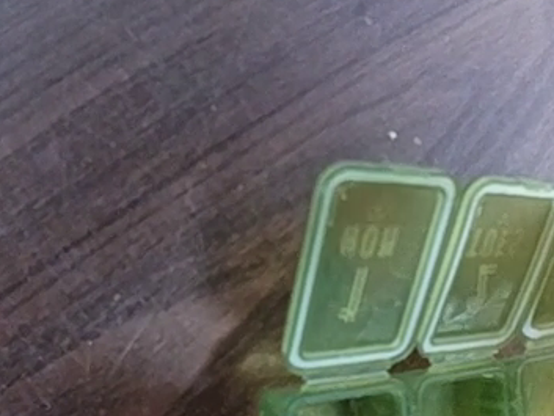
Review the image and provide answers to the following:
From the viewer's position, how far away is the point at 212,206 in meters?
0.115

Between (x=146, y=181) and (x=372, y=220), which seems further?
(x=146, y=181)

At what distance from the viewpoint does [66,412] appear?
0.097m

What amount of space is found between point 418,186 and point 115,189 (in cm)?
6.1

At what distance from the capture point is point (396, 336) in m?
0.097

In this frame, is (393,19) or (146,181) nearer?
(146,181)

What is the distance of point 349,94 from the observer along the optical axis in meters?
0.131

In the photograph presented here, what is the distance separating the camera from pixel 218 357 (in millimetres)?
110

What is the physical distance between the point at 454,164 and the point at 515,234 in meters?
0.045

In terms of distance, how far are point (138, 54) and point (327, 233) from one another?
62 mm

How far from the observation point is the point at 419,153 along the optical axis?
0.136 m

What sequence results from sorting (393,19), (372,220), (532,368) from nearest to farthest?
(372,220) → (532,368) → (393,19)

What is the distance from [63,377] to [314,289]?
0.180 ft

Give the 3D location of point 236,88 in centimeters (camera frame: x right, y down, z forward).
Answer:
(-1.0, -2.8, 12.1)

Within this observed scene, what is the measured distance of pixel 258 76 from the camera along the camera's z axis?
12.3cm

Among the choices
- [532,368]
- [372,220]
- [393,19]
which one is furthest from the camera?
[393,19]

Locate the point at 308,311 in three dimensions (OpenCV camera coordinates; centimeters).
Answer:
(0.5, 1.8, 9.0)

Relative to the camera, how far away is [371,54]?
13.5 centimetres

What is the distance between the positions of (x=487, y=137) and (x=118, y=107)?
102 mm

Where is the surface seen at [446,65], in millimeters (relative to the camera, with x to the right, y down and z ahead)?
(49, -42, 145)

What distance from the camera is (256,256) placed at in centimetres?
11.6

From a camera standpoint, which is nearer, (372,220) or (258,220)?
(372,220)

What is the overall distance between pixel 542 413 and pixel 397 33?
106mm
